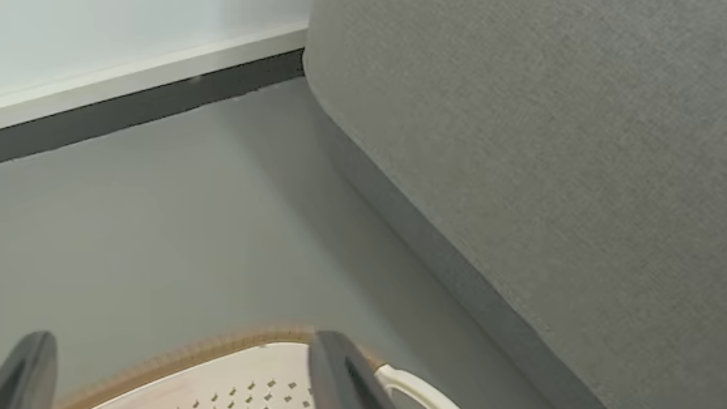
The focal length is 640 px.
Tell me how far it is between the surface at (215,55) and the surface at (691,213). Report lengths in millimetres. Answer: 454
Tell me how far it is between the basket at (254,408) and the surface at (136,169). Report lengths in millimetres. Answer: 320
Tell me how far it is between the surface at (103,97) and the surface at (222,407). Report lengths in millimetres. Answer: 362
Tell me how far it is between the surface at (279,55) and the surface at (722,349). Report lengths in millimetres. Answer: 503
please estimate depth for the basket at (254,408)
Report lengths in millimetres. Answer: 398
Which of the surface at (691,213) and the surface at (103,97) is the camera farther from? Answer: surface at (103,97)
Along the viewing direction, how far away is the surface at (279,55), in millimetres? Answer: 728
